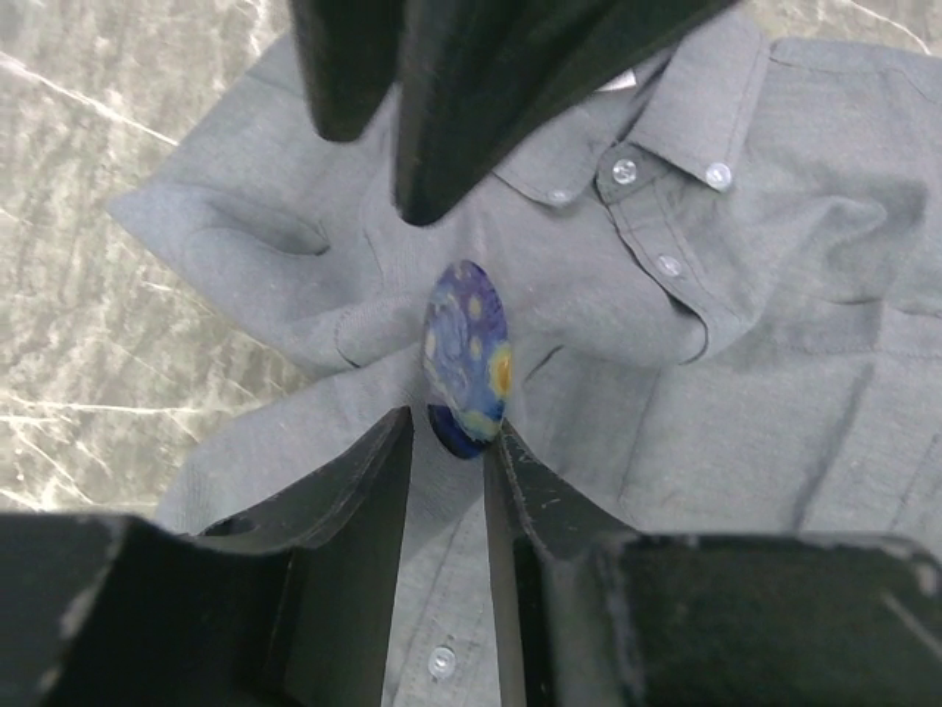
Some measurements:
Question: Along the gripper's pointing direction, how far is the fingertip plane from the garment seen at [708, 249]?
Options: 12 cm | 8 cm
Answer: 12 cm

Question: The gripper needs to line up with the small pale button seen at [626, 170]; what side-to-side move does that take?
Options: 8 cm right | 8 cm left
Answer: 8 cm right

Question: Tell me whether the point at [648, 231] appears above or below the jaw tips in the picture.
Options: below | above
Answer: above

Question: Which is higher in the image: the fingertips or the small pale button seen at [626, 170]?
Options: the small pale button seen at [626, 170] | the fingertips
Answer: the small pale button seen at [626, 170]

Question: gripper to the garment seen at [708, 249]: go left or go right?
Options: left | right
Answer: right

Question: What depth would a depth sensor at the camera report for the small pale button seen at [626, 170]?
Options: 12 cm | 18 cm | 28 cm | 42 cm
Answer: 28 cm

